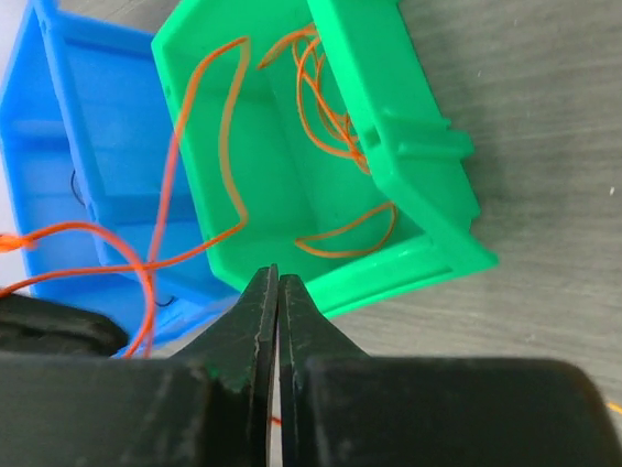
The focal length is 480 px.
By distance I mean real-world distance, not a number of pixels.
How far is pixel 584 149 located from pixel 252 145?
0.169 m

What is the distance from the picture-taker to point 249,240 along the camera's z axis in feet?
0.838

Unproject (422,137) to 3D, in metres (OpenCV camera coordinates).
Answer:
(0.043, -0.038, 0.189)

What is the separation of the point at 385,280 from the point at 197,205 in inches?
4.10

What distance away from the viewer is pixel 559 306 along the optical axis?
0.209 m

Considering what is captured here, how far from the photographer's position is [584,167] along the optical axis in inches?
7.79

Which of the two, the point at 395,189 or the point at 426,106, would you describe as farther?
the point at 426,106

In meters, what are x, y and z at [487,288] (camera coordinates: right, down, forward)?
(0.083, 0.026, 0.230)

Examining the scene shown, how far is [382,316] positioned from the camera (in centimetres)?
27.1

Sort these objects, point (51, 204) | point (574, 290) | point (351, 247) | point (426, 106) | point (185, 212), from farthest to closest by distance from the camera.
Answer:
point (51, 204)
point (185, 212)
point (351, 247)
point (426, 106)
point (574, 290)

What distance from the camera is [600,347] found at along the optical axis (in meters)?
0.199

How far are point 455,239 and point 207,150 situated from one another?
0.141m

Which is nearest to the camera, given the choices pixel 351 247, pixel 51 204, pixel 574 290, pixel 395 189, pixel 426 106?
pixel 395 189

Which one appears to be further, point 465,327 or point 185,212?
point 185,212

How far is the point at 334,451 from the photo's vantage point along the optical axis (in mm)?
32

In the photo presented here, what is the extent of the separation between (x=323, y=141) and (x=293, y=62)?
55 mm

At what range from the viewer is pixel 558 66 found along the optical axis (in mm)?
201

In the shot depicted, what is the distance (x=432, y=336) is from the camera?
25.1 centimetres

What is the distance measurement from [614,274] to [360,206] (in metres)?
0.125

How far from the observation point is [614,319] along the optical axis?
0.195m

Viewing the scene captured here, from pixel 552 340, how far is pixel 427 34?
15.5cm

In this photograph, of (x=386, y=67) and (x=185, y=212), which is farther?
(x=185, y=212)

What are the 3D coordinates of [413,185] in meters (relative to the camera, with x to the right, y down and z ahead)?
(0.036, -0.017, 0.171)
